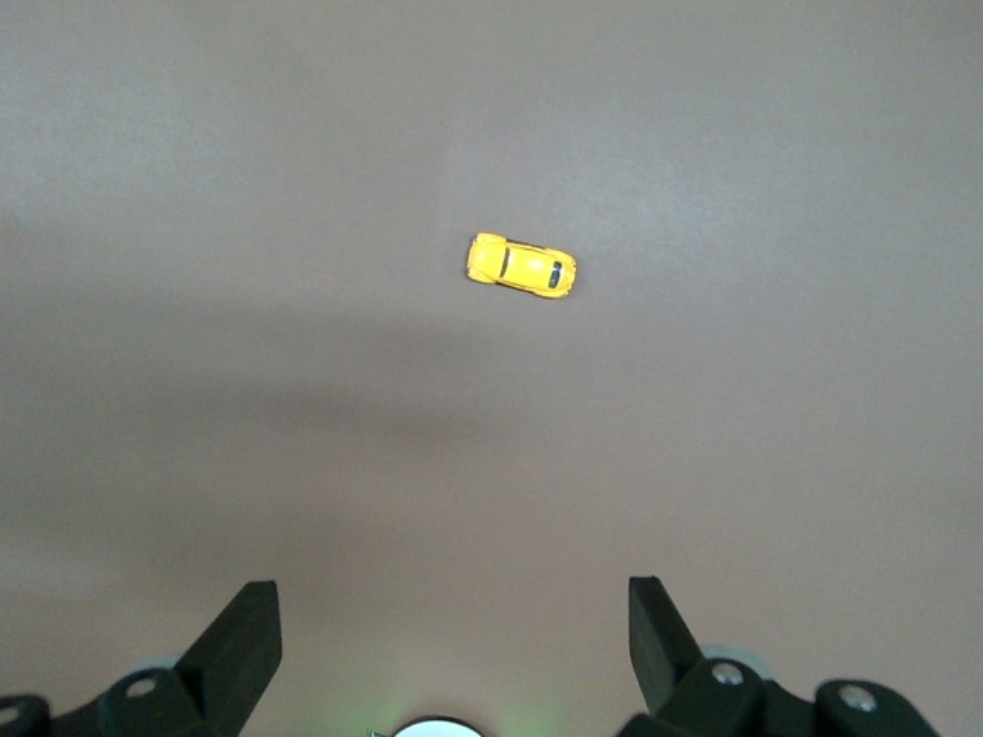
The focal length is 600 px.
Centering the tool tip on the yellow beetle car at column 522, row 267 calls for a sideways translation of 40 millimetres to the right.
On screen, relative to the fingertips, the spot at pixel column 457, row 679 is lower.
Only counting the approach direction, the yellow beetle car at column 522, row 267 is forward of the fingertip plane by 403 millimetres.
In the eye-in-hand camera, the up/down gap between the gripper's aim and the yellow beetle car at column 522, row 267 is 109 millimetres up.
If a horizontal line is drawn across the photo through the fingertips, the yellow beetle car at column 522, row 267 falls above it.
